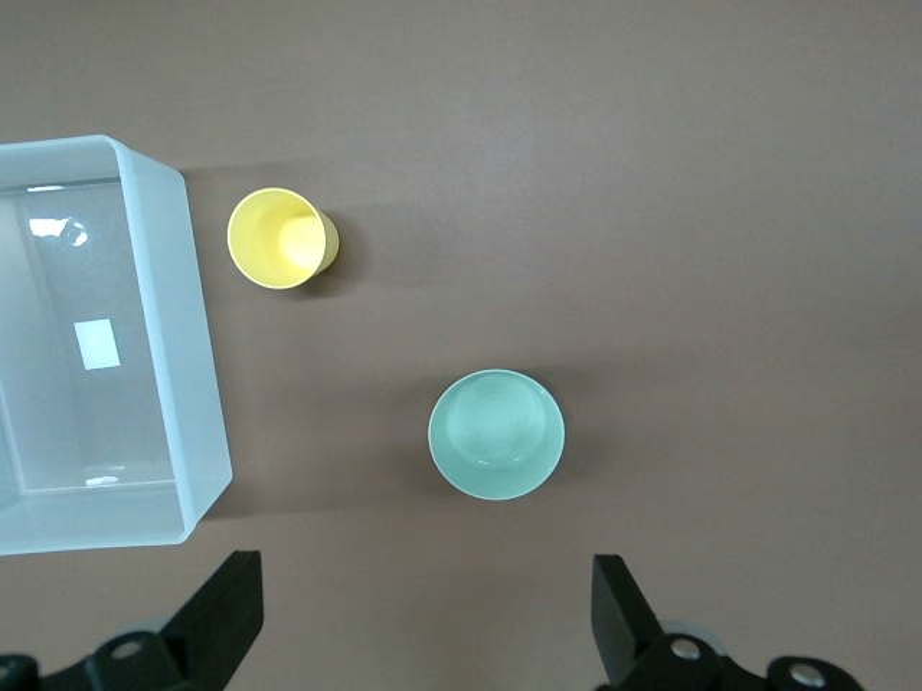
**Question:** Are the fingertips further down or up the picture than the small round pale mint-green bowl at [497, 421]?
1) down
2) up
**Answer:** 1) down

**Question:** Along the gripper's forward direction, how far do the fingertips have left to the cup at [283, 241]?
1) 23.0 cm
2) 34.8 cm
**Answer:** 2) 34.8 cm

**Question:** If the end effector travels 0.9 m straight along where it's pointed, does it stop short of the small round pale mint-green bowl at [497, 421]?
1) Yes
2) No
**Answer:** 2) No

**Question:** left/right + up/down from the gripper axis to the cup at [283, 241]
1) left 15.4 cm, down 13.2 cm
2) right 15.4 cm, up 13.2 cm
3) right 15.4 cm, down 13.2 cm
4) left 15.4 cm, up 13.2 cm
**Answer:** 4) left 15.4 cm, up 13.2 cm

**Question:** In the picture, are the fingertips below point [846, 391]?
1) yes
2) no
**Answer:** 1) yes

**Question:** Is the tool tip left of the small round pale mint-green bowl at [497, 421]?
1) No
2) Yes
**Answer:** 2) Yes

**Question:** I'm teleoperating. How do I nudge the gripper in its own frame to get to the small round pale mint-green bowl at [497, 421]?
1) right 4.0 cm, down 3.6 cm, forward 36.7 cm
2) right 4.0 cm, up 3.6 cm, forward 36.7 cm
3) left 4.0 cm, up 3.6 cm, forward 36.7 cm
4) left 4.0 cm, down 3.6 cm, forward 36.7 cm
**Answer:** 1) right 4.0 cm, down 3.6 cm, forward 36.7 cm

